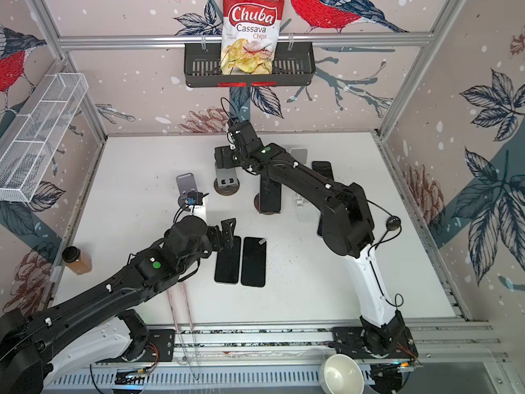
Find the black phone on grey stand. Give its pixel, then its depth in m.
(253, 268), 0.877 m
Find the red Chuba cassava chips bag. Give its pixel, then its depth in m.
(248, 45), 0.874 m
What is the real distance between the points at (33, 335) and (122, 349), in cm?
25.4
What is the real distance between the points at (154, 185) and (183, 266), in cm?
51.7
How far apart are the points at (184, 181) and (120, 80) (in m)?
0.462
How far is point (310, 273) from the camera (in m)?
0.865
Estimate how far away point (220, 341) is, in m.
0.764
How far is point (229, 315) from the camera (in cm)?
80.6
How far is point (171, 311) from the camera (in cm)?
80.3
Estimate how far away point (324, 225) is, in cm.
59.2
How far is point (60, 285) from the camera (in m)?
0.854
